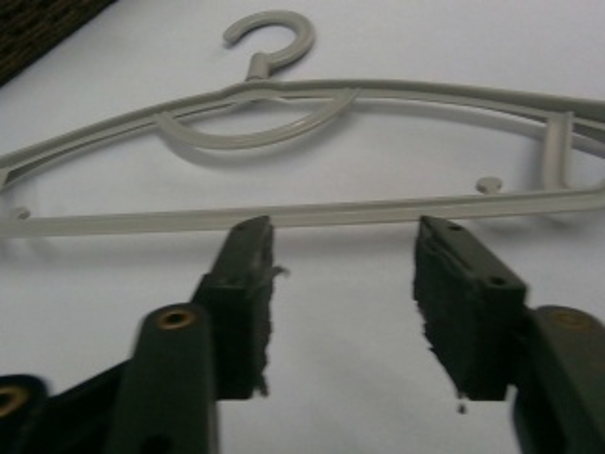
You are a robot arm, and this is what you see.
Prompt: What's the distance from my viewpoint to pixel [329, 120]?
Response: around 23.1cm

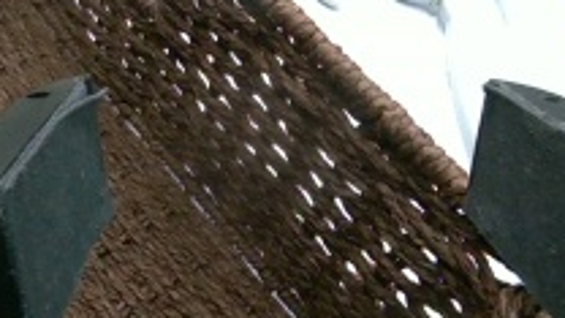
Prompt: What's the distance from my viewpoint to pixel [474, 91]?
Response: around 32.9cm

